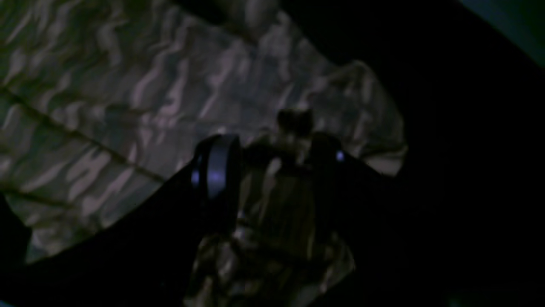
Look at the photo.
Question: What's the depth to the t-shirt located at (127, 85)? Tell me briefly.
Answer: About 253 mm from the camera.

Question: What distance separates pixel (288, 175) from the camera? Answer in a sentence.
Answer: The camera is 273 mm from pixel (288, 175).

Question: Out of pixel (538, 15) and pixel (60, 151), which is closer in? Tell me briefly.
Answer: Going with pixel (60, 151).

Question: How far off is pixel (44, 207) from whoever took this picture? Tell me briefly.
Answer: Somewhere near 215 mm.

Question: What is the distance between the camera and pixel (303, 241)? Answer in a sentence.
Answer: It's 263 mm away.

Question: Please estimate how far pixel (538, 15) lies from the t-shirt located at (127, 85). Tell me briefly.
Answer: About 625 mm, straight-line.

Question: What distance is pixel (170, 77) from the camera at? Answer in a sentence.
Answer: It's 262 mm away.

